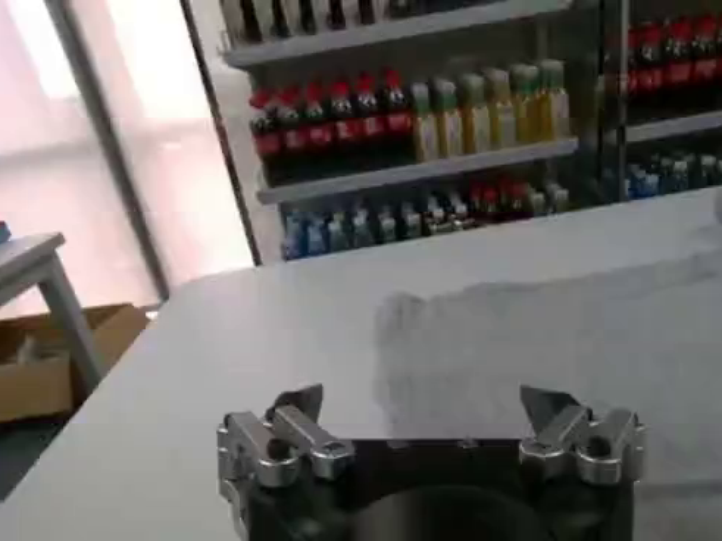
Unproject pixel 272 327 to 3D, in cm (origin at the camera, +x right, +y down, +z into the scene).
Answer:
(-8.1, 5.3, 46.0)

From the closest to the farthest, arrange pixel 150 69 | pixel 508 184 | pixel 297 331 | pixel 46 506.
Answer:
pixel 46 506
pixel 297 331
pixel 508 184
pixel 150 69

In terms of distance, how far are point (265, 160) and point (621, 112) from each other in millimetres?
919

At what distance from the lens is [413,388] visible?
332mm

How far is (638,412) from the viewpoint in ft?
0.883

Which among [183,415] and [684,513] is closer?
[684,513]

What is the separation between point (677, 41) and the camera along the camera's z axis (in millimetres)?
1224

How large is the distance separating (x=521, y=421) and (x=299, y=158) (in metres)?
1.162

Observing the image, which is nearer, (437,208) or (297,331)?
(297,331)

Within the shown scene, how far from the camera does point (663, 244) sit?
46.0 centimetres

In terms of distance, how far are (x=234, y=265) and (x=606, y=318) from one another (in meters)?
1.922

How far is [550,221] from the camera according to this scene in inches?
22.47

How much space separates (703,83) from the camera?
1.245 meters

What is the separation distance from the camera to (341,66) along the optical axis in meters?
1.525

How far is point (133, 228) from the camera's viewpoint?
2051mm

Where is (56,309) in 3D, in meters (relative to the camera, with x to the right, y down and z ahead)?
(-0.635, 0.082, 1.054)

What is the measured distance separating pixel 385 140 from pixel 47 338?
1737 millimetres

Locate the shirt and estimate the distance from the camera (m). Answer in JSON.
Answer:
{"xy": [658, 338], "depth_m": 0.329}
